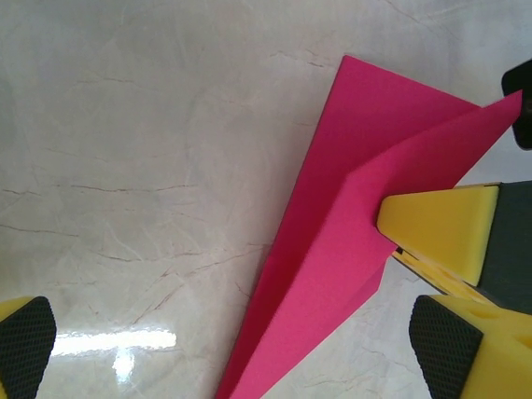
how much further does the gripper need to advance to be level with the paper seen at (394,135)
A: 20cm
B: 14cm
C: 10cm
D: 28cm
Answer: C
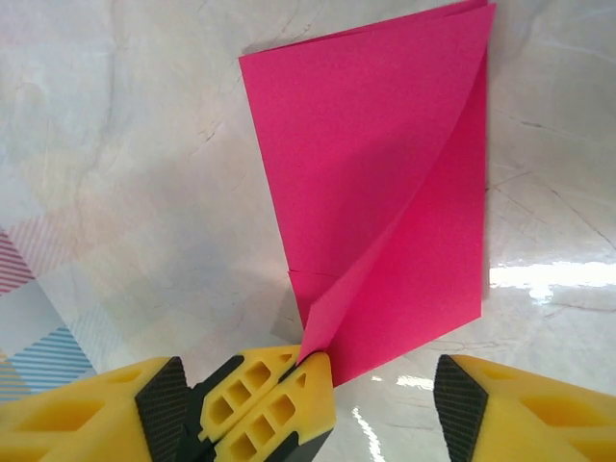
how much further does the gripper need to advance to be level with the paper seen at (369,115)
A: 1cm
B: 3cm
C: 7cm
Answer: C
